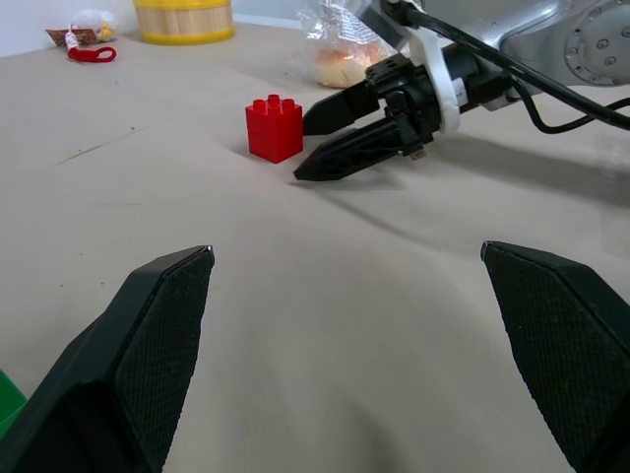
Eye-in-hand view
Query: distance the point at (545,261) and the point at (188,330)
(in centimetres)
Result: roughly 7.7 centimetres
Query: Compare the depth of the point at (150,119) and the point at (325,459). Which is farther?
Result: the point at (150,119)
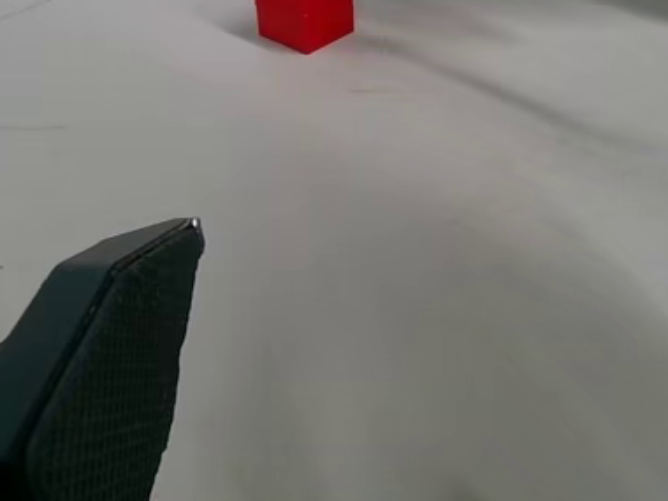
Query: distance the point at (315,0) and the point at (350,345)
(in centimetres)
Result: roughly 16.4 centimetres
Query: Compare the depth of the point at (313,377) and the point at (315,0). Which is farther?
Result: the point at (315,0)
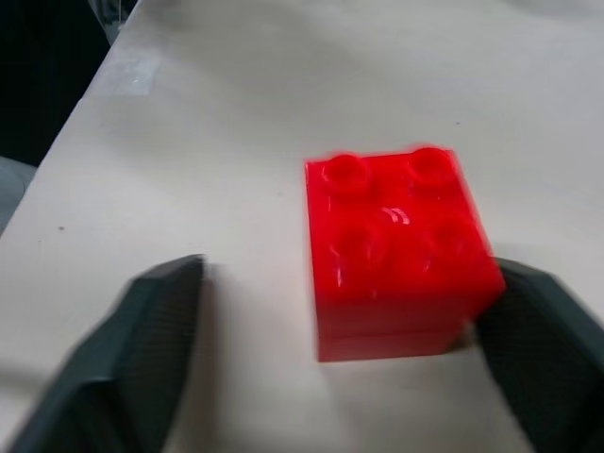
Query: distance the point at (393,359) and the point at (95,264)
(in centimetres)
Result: roughly 8.7 centimetres
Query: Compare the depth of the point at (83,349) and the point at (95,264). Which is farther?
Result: the point at (95,264)
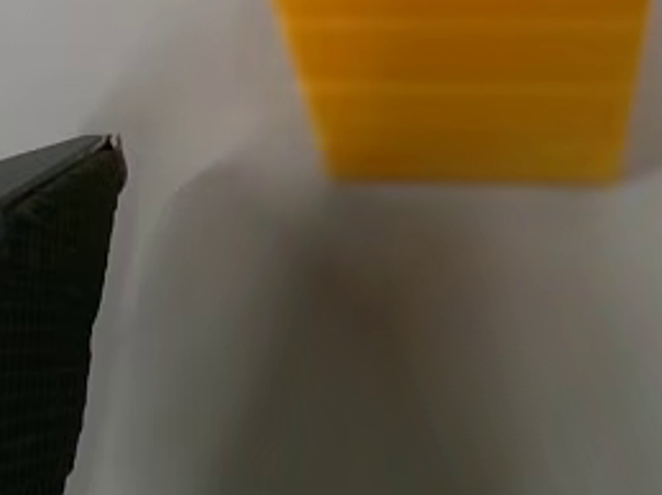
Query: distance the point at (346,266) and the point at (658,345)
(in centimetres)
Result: roughly 3.0 centimetres
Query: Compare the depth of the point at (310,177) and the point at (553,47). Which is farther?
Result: the point at (310,177)
